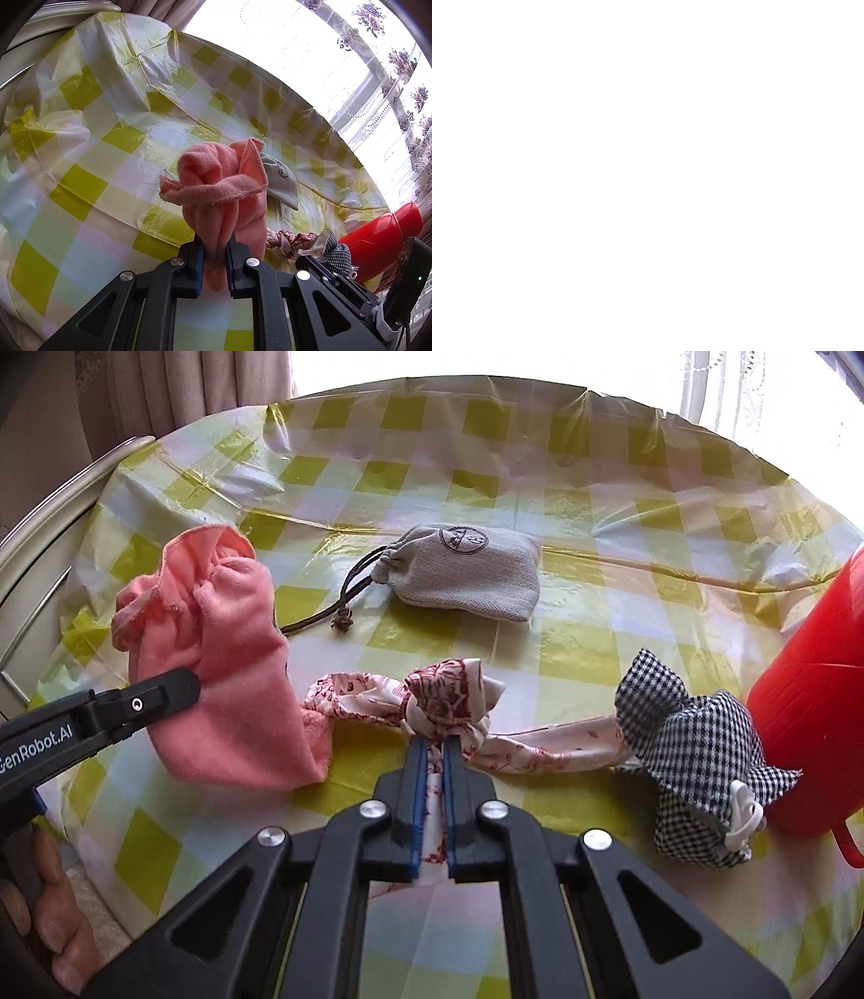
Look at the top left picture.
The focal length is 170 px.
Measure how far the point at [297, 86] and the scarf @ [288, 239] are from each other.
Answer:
about 54.3 centimeters
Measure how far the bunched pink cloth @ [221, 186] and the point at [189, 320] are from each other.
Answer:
about 12.8 centimeters
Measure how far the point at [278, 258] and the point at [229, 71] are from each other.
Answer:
about 43.5 centimeters
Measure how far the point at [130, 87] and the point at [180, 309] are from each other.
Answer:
about 31.0 centimeters
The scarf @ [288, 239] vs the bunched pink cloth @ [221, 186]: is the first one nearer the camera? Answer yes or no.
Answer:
no
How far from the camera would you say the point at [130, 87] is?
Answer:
about 21.3 centimeters
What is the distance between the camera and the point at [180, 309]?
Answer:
about 12.0 centimeters
